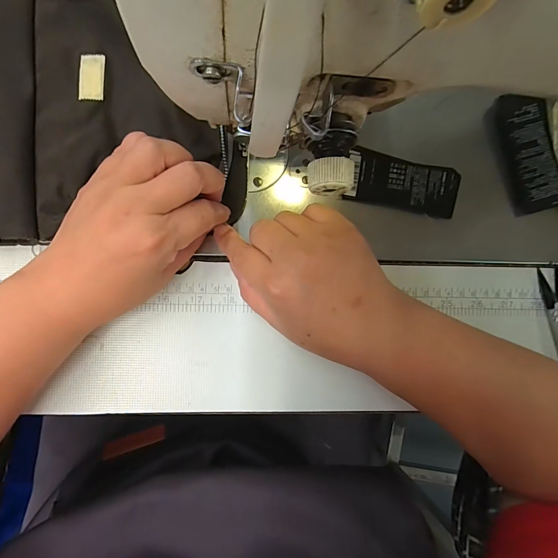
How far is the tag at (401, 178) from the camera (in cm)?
27.4
